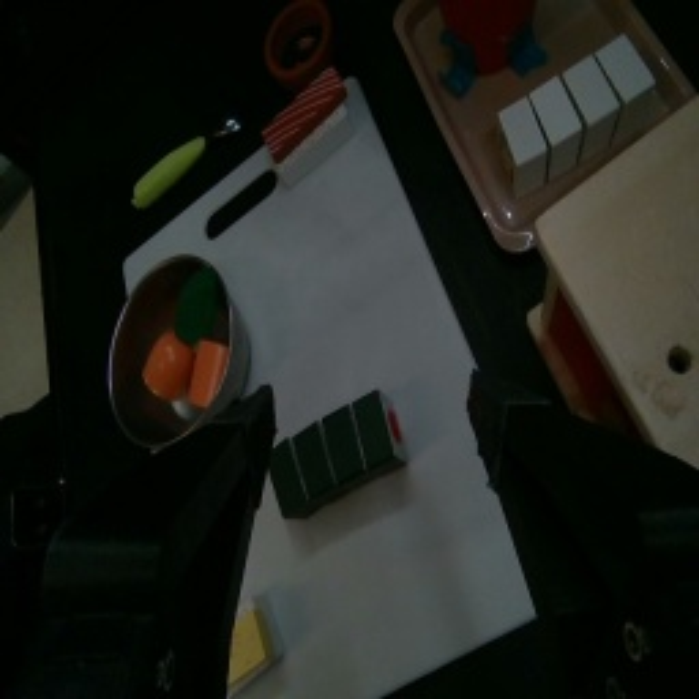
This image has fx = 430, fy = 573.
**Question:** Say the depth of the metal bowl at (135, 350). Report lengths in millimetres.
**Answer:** Approx. 376 millimetres.

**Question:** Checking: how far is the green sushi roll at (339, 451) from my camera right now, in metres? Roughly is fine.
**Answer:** Approx. 0.29 metres.

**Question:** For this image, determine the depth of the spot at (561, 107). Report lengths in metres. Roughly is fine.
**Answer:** Approx. 0.30 metres.

